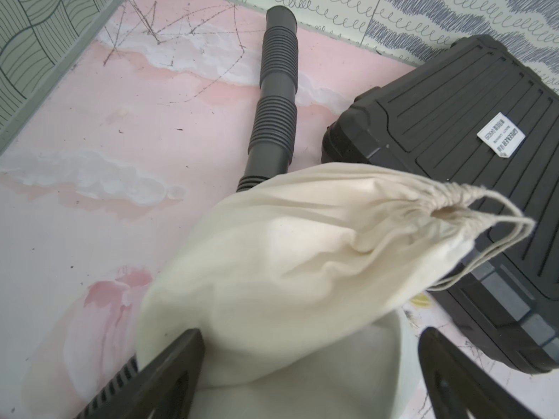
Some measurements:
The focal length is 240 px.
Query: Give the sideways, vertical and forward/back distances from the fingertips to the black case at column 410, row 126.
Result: Right 100 mm, up 48 mm, forward 184 mm.
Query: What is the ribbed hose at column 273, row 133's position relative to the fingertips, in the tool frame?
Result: Left 36 mm, up 42 mm, forward 177 mm.
